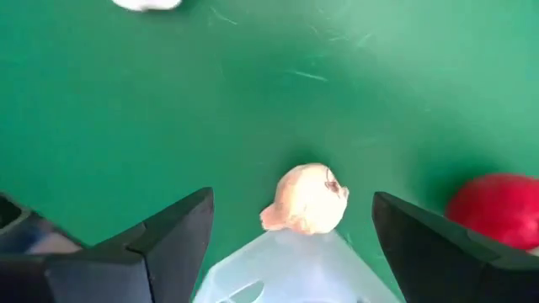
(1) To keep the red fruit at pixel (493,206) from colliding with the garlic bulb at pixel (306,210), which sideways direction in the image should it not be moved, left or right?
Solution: Left.
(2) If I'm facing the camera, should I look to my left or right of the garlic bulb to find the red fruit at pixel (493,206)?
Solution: Left.
